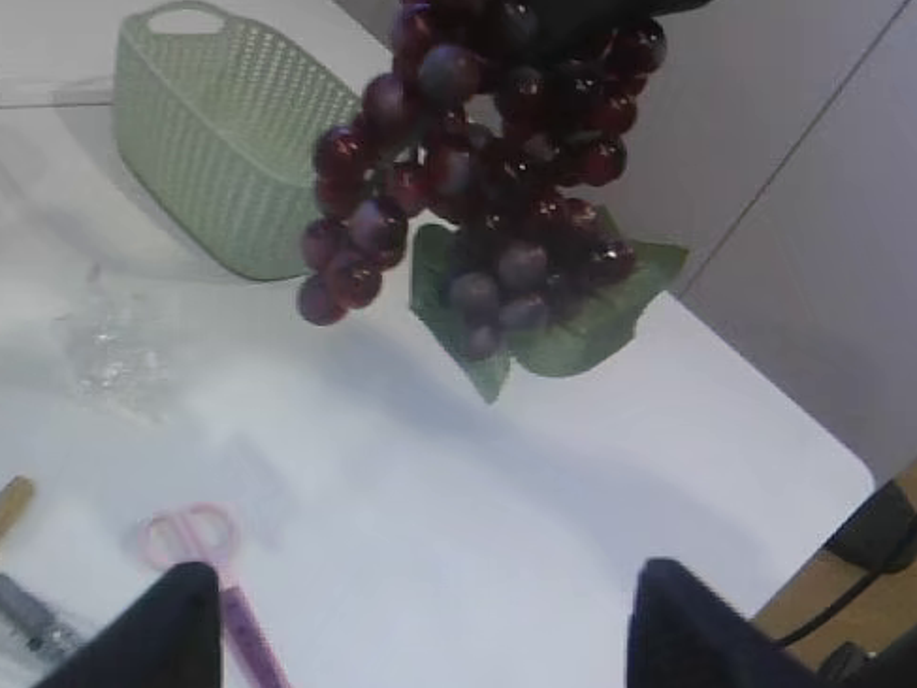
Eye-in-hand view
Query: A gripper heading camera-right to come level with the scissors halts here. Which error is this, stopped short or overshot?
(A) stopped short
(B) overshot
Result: B
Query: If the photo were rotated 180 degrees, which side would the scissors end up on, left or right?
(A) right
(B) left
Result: A
